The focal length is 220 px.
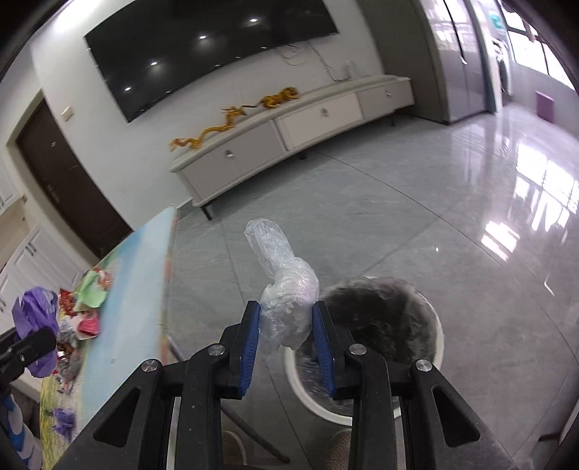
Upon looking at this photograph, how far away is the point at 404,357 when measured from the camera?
12.08 inches

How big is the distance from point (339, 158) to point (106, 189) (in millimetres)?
1626

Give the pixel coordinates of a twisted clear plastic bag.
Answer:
(286,289)

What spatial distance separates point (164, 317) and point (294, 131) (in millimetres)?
1278

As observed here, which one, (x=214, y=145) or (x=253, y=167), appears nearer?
(x=214, y=145)

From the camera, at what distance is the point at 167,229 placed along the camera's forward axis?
13.60 inches

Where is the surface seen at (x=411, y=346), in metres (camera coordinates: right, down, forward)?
(0.190, 0.143, 0.275)

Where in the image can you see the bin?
(376, 322)

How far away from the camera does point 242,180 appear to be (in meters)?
1.26

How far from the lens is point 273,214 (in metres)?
1.11

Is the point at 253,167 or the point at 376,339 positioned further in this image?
the point at 253,167

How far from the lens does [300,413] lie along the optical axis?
1.532 feet

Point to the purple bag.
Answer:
(34, 325)

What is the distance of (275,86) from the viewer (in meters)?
1.20

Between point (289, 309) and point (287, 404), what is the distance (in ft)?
1.75

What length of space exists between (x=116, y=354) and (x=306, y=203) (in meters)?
1.00

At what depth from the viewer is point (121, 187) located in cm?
121.3

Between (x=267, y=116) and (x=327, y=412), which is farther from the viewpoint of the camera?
(x=267, y=116)

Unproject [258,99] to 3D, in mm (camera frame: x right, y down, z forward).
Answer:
(-181, -1014, 1221)

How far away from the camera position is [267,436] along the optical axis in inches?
17.40
